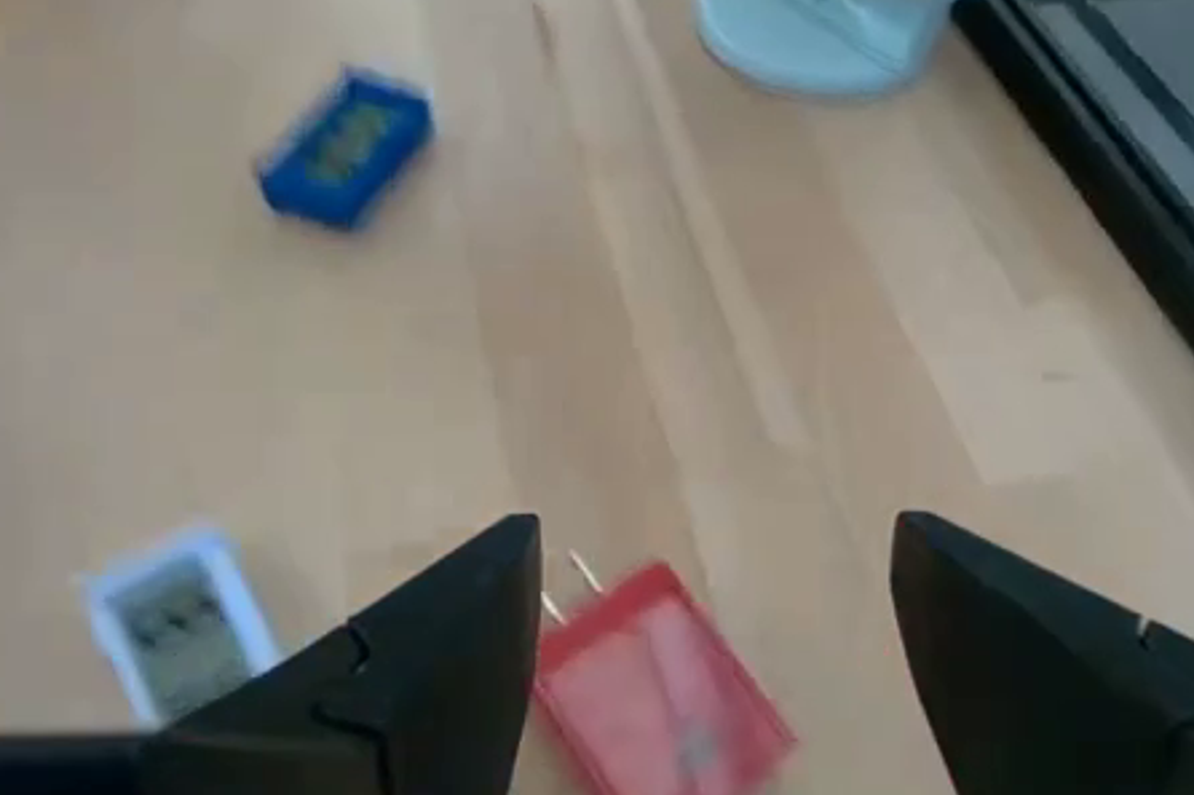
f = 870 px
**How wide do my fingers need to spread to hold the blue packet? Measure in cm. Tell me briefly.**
I'd put it at 4.0 cm.

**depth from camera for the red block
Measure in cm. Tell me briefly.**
20.0 cm.

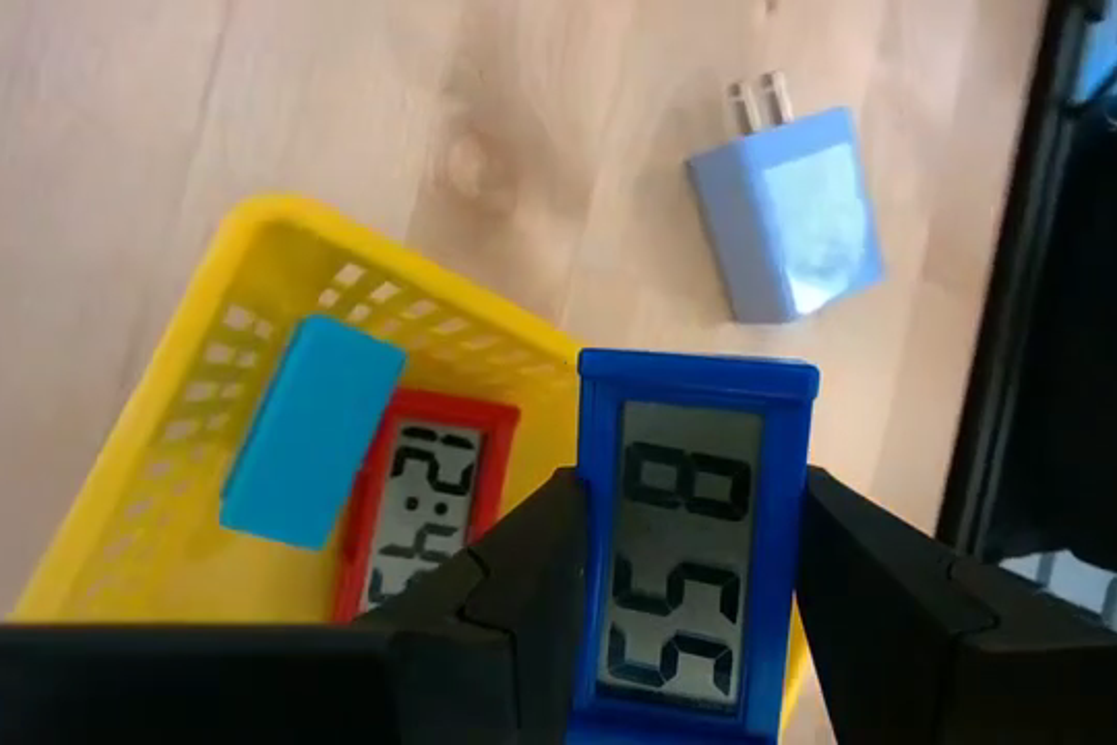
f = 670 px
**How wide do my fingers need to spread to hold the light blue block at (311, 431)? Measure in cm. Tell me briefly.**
I'd put it at 1.8 cm.

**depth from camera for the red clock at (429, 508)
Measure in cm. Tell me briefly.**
15.9 cm.

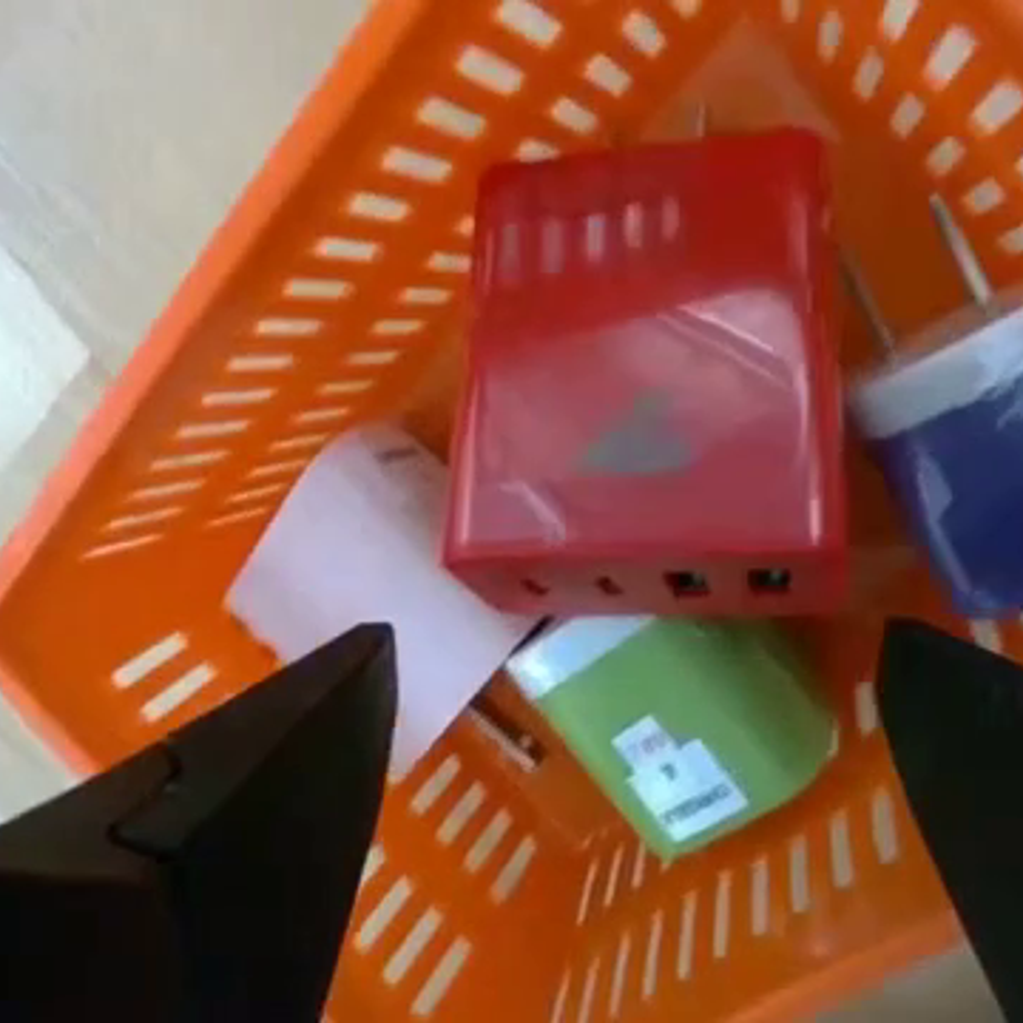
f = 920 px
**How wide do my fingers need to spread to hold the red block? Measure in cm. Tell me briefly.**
I'd put it at 4.1 cm.

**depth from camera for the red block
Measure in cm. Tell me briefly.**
10.0 cm.

